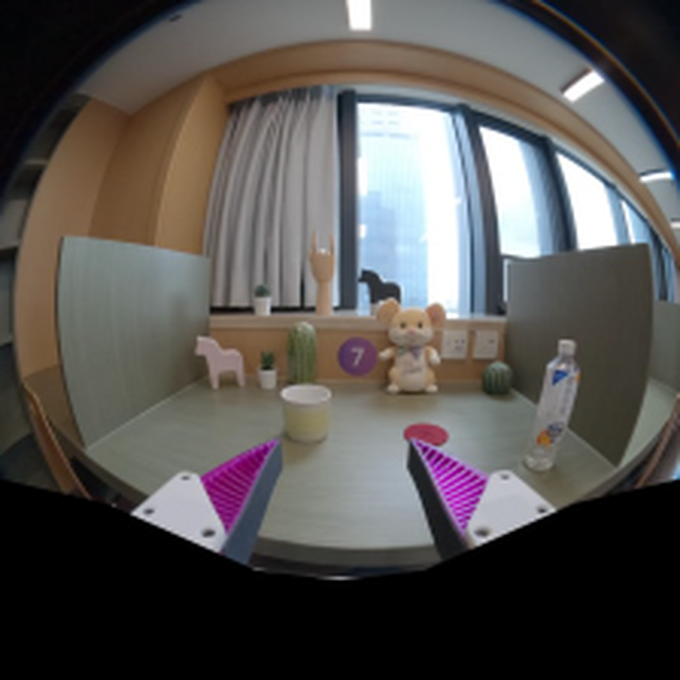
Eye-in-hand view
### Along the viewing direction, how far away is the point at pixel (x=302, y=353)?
The point at pixel (x=302, y=353) has a depth from the camera of 28.7 inches.

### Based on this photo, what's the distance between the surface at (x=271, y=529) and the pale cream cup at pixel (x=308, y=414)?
The straight-line distance between the surface at (x=271, y=529) and the pale cream cup at pixel (x=308, y=414) is 8.7 inches.

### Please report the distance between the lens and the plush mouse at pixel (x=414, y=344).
The camera sees the plush mouse at pixel (x=414, y=344) at a depth of 27.3 inches.

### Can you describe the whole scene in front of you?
I see a grey-green desk with partitions on both sides, set beneath a windowsill with tall windows and a grey curtain behind it. On the desk are a cup, a plastic bottle, a red disc, a stuffed mouse, a pink horse figure and several cactus-like decorations. My two gripper fingers, with magenta ribbed inner surfaces, reach in from the bottom of the view.

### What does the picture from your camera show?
It shows a partitioned desk by a window holding a variety of small objects, with my open gripper in the foreground.

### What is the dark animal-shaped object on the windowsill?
It is a black horse figure.

